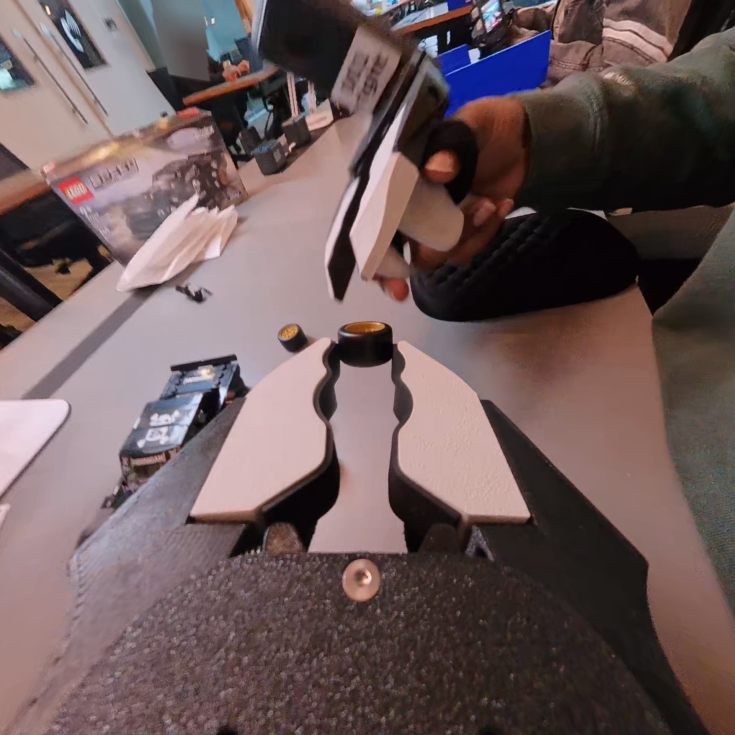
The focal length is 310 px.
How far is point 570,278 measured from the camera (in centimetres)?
24.4

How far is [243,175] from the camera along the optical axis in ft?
2.567

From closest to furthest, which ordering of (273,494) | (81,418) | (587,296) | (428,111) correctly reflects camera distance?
(273,494)
(428,111)
(587,296)
(81,418)

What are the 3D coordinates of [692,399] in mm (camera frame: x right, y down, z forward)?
(173, 17, 165)

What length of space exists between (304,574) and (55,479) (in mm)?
332

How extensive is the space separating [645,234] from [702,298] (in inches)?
8.15

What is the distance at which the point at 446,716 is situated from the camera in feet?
0.122

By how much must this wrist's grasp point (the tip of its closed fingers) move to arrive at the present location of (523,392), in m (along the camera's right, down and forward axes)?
(0.109, 0.026, 0.068)

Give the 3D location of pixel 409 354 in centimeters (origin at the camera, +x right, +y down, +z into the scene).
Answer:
(1.6, -0.5, 11.5)

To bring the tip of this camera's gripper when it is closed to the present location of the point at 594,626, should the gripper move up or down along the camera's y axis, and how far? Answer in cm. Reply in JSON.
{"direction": "down", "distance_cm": 4.9}

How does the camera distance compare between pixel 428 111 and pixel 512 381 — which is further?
pixel 512 381

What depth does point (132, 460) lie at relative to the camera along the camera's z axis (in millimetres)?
203

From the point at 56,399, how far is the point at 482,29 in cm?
93.4

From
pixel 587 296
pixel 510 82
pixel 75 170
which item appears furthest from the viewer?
pixel 510 82

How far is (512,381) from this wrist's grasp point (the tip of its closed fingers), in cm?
13.0

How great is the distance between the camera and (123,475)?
0.207m

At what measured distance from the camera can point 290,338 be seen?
11.13 inches

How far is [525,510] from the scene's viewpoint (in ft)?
0.209

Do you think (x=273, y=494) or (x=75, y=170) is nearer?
(x=273, y=494)

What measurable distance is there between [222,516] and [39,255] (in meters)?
2.440

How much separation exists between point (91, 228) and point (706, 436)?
2.384ft

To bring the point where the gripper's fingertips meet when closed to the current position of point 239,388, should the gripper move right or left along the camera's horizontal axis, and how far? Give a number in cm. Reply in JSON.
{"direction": "left", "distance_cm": 10.7}

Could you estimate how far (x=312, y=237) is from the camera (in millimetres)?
445

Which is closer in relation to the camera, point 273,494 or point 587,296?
point 273,494

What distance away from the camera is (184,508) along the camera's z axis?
6.2cm

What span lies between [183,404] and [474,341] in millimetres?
227

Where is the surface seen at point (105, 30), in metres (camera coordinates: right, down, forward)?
(-3.475, -4.482, 4.096)
